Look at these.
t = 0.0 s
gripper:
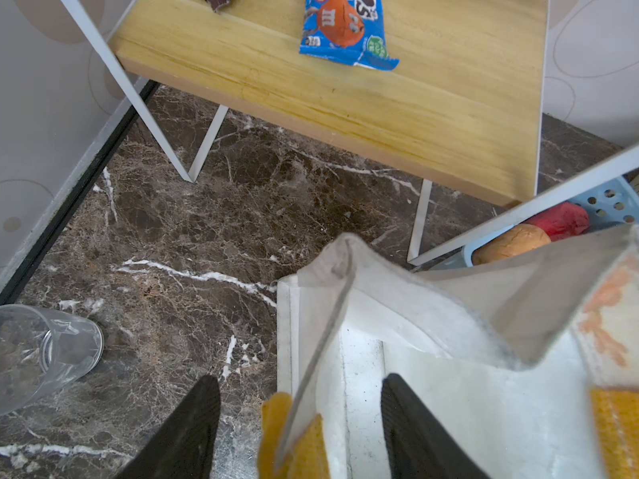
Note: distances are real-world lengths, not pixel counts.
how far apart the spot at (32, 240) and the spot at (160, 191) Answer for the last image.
181 mm.
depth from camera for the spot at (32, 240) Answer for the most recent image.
308 mm.
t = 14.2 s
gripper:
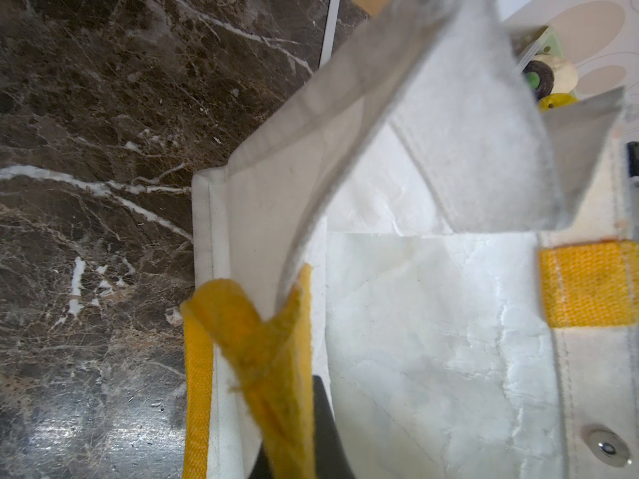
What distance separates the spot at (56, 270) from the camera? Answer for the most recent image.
177 mm.
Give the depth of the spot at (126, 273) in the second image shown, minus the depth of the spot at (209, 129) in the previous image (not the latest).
-138 mm.
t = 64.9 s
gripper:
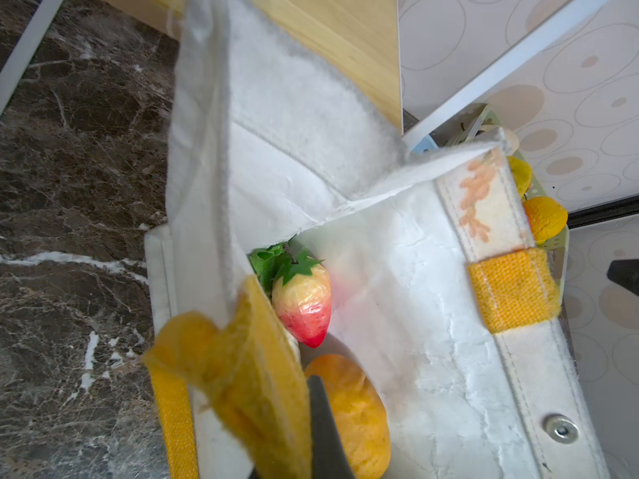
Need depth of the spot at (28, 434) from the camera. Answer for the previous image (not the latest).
164 mm.
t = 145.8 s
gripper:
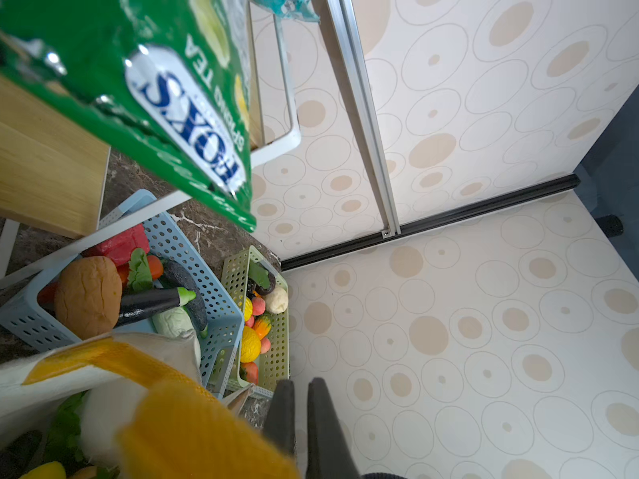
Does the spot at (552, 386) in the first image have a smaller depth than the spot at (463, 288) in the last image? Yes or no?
Yes.
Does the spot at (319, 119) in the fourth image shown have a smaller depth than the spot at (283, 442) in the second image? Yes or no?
No.
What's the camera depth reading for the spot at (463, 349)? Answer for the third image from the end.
197 mm.
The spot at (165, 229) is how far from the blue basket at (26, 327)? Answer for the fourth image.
203 mm.
